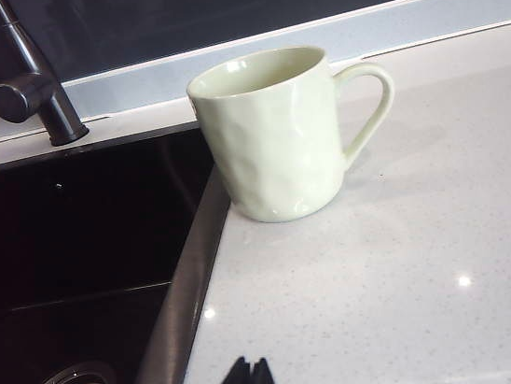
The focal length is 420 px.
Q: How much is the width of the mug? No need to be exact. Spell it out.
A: one hundred twenty-three millimetres
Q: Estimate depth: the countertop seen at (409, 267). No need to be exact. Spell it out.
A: two hundred twenty-four millimetres
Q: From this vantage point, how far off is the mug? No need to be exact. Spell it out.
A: two hundred forty-seven millimetres
